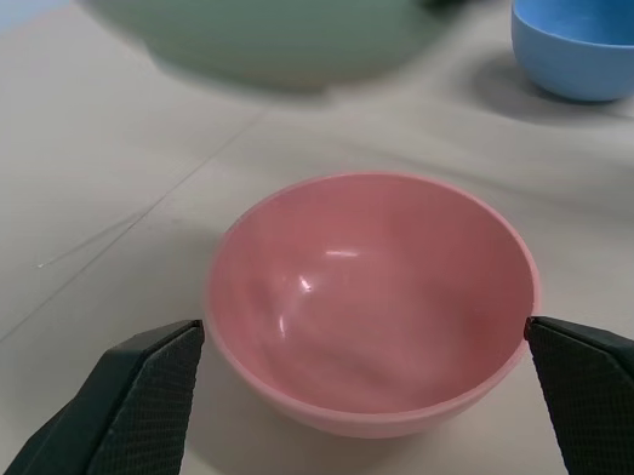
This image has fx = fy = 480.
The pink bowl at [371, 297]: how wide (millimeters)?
123
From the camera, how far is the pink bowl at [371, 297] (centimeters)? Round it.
24
